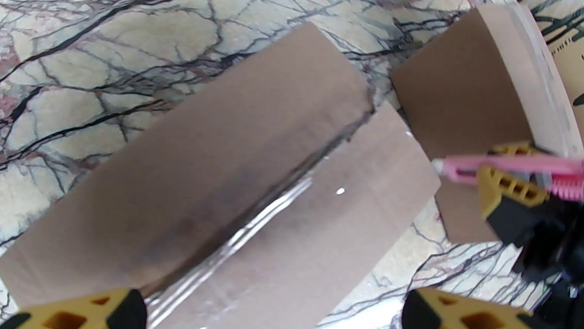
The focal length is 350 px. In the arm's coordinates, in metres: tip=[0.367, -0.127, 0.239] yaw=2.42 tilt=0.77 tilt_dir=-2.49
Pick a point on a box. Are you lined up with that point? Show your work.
Box: at (247, 211)
Going straight down, the gripper lands at: (231, 274)
Error right in the image ≈ 0.008 m
Error up in the image ≈ 0.031 m
Image right, in the arm's axes = (cos(yaw), sin(yaw)) = (cos(2.42), sin(2.42)) = (-0.751, 0.661)
Image up, in the arm's axes = (-sin(yaw), cos(yaw)) = (-0.661, -0.751)
Move = error right · image right + error up · image up = 0.008 · (-0.751, 0.661) + 0.031 · (-0.661, -0.751) = (-0.026, -0.018) m
Target = tip + move = (0.367, -0.127) + (-0.026, -0.018) = (0.341, -0.145) m
Distance to move = √((-0.026)² + (-0.018)²) = 0.032 m
Lined up (within 0.02 m)? 0.032 ≥ 0.02, so no
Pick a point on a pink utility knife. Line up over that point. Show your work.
Pink utility knife: at (562, 176)
Going straight down, the gripper lands at: (231, 274)
Error right in the image ≈ 0.221 m
Error up in the image ≈ 0.039 m
Image right, in the arm's axes = (cos(yaw), sin(yaw)) = (cos(2.42), sin(2.42)) = (-0.751, 0.661)
Image up, in the arm's axes = (-sin(yaw), cos(yaw)) = (-0.661, -0.751)
Move = error right · image right + error up · image up = 0.221 · (-0.751, 0.661) + 0.039 · (-0.661, -0.751) = (-0.192, 0.117) m
Target = tip + move = (0.367, -0.127) + (-0.192, 0.117) = (0.175, -0.010) m
Distance to move = √((-0.192)² + 0.117²) = 0.225 m
Already lined up (within 0.02 m)? 0.225 ≥ 0.02, so no
